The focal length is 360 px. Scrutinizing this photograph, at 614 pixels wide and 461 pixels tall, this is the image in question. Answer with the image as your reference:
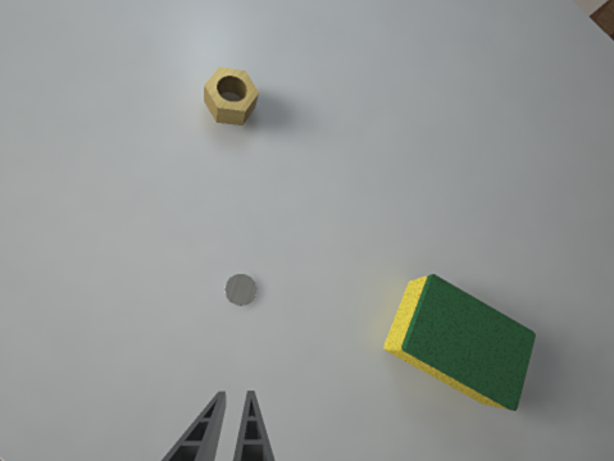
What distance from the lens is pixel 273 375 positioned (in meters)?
0.26

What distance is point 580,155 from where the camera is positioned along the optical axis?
424 mm

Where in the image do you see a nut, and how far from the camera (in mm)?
(233,86), 314 mm

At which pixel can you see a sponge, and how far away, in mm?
(462, 342), 274 mm

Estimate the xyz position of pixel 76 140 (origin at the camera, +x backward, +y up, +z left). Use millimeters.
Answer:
(-269, 69, 178)

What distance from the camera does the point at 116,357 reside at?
23.1cm

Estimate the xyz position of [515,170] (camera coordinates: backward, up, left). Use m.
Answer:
(-0.390, 0.059, -0.210)

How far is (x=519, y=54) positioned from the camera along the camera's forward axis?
1.462 ft

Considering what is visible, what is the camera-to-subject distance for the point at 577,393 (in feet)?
1.08

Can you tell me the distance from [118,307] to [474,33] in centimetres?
46.0

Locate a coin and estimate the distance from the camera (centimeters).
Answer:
(240, 290), 26.8 centimeters

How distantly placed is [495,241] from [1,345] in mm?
406

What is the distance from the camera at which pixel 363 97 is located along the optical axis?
1.187 ft

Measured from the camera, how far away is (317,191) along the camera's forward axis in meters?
0.32

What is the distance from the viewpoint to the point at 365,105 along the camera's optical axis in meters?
0.36
